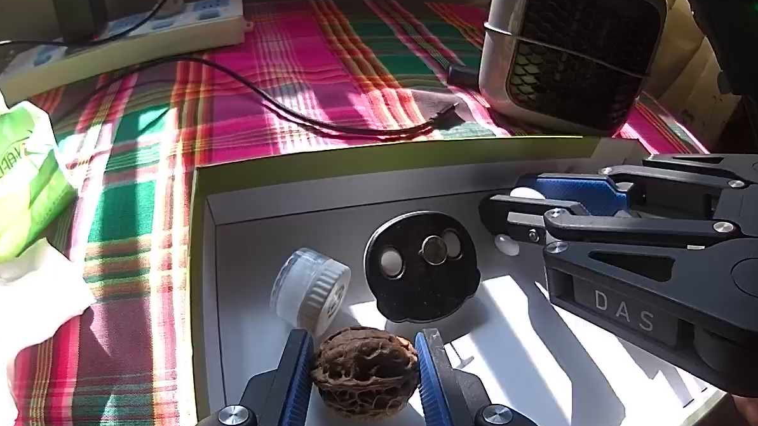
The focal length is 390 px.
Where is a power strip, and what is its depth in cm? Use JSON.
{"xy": [124, 45], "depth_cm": 25.3}
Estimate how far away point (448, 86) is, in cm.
27.1
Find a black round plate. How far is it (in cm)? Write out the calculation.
Pixel: (420, 267)
Endpoints: (404, 213), (439, 320)
Size in pixels = √((439 − 404)² + (320 − 213)²) = 113 px
True size ≈ 4.2 cm
Distance = focal length × true size / size in pixels = 390 × 4.2 / 113 = 14.5 cm
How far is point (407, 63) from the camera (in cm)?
28.9
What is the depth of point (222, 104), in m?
0.229
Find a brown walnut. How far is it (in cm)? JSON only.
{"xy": [365, 372], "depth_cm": 10.3}
